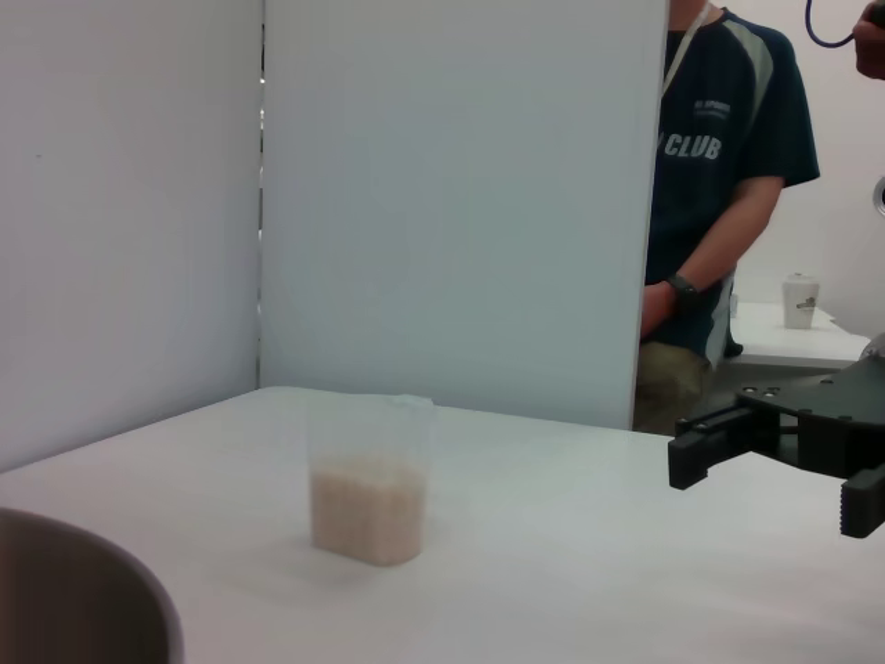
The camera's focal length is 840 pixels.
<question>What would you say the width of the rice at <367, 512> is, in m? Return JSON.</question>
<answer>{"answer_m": 0.060}</answer>
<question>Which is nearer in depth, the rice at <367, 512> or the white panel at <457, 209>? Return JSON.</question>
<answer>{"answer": "rice"}</answer>
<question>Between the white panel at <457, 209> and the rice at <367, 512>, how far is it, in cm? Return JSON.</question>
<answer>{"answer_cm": 42.2}</answer>
